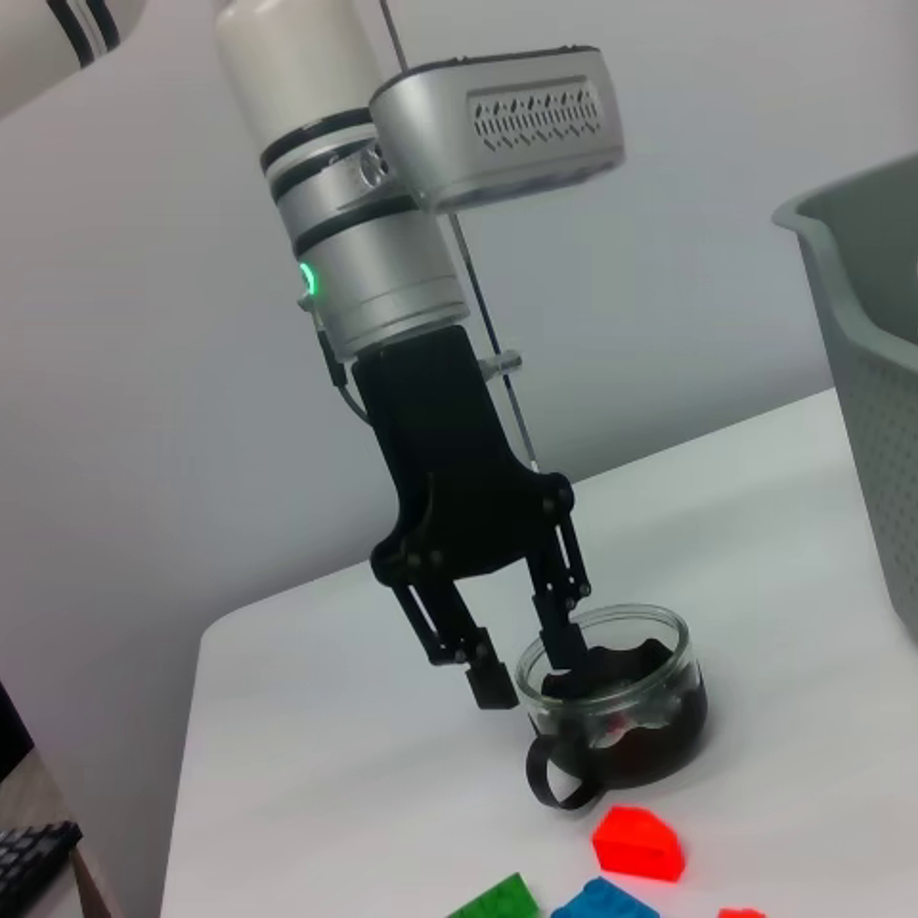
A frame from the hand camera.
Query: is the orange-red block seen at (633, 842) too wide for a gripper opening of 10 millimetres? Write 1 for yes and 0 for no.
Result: 1
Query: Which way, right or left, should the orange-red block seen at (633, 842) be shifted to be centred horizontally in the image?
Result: left
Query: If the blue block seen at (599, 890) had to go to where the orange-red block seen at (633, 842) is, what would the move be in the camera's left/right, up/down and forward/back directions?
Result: right 14 millimetres / up 13 millimetres / forward 13 millimetres
